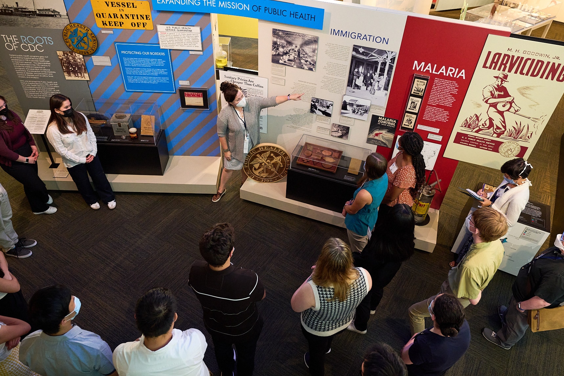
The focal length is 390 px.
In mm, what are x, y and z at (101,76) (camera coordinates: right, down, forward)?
(-2160, -1331, 4598)

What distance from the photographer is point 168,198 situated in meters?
4.86

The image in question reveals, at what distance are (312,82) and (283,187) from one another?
1303 millimetres

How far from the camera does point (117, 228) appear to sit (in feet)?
14.4

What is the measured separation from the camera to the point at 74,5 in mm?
4066

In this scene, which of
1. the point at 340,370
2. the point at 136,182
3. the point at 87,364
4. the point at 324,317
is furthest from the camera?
the point at 136,182

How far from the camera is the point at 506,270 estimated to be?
13.5ft

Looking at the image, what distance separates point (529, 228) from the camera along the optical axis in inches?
145

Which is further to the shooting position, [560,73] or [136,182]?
[136,182]

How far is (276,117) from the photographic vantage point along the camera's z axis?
15.5ft

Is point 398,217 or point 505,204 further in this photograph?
point 505,204

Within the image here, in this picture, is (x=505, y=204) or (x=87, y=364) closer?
(x=87, y=364)

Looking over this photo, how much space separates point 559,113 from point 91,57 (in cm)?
727

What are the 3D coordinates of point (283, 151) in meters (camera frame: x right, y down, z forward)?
(0.01, -0.45, 4.80)

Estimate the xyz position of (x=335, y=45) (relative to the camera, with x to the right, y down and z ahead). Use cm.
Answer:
(53, -143, 393)

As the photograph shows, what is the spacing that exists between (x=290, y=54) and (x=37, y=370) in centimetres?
351

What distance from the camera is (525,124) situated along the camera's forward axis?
367cm

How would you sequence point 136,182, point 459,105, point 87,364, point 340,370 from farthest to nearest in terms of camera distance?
point 136,182 → point 459,105 → point 340,370 → point 87,364

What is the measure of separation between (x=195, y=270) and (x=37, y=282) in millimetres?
2500

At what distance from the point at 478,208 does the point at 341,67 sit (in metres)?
1.93

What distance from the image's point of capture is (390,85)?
13.0ft

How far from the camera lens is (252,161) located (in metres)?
4.85

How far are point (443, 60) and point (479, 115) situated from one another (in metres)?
0.64
